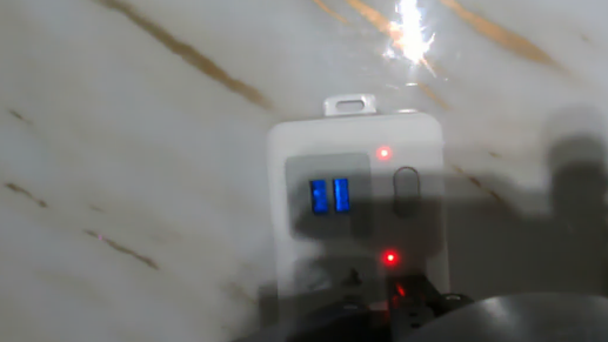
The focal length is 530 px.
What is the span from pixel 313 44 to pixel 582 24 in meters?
0.114

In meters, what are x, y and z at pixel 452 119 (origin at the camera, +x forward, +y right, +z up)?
(0.232, 0.065, 0.023)

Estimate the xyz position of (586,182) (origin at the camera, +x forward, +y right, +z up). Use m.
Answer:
(0.229, 0.123, -0.005)

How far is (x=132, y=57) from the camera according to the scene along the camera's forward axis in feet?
0.801

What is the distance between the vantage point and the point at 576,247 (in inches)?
9.14

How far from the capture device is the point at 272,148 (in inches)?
8.45

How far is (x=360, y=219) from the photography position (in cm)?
21.4

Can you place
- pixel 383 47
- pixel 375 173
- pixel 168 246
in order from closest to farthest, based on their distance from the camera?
pixel 375 173
pixel 383 47
pixel 168 246

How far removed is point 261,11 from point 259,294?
12.9 centimetres

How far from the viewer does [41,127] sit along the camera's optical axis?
0.252m

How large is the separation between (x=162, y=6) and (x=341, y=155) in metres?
0.107

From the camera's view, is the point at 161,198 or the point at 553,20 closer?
the point at 553,20

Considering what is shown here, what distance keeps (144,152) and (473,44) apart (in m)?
0.155

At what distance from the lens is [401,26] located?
230mm

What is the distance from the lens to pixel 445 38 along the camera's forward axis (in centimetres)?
22.8

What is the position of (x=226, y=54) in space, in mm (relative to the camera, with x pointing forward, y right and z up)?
(239, -35, 52)

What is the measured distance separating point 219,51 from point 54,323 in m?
0.154

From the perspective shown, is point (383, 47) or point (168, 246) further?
point (168, 246)

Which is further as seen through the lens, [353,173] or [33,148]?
[33,148]

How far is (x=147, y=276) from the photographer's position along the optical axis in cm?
25.5

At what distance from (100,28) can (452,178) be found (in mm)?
171

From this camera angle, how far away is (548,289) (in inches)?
9.27

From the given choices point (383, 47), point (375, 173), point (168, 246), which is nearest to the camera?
point (375, 173)
